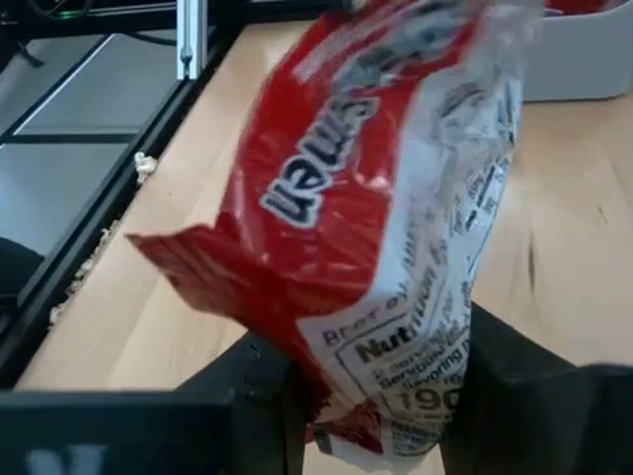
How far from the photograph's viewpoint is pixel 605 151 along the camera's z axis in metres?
0.242

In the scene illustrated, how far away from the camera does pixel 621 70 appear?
256 millimetres

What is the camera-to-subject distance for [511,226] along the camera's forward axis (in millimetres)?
216

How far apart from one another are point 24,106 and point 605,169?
251.2cm

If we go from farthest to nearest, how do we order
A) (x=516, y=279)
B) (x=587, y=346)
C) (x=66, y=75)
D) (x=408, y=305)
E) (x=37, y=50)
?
(x=37, y=50) > (x=66, y=75) > (x=516, y=279) > (x=587, y=346) > (x=408, y=305)

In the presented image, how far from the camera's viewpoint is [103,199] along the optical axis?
0.886ft

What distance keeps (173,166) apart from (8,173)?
1.851 m

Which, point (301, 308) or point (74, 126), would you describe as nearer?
point (301, 308)

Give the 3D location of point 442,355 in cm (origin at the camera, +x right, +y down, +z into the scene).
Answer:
(1.9, 1.8, 6.7)

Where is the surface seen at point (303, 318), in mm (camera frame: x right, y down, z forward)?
(-2, 12, 62)

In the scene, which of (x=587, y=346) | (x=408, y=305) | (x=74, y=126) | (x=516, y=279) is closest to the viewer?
(x=408, y=305)

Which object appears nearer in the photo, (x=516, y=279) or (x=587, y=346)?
(x=587, y=346)

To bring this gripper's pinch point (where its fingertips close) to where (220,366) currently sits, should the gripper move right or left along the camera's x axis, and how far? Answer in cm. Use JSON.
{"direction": "left", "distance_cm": 2.5}

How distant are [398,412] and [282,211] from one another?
0.133 ft

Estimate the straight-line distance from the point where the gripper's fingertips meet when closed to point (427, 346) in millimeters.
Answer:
45

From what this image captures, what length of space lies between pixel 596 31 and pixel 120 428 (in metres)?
0.302

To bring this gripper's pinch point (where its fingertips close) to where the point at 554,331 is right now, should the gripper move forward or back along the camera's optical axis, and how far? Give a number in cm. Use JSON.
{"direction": "forward", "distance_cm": 6.7}

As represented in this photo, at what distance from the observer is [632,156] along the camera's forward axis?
0.236 m

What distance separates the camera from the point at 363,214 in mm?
63

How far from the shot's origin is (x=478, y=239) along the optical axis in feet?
0.241

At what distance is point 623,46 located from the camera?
0.247 metres

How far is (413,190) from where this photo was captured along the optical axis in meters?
0.065

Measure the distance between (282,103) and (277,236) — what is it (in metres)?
0.025

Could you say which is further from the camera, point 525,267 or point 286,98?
point 525,267

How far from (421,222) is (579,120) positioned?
0.254 meters

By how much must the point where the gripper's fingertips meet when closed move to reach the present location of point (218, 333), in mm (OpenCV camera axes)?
(-55, 25, 88)

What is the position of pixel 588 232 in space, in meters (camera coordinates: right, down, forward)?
(0.131, -0.002, 0.207)
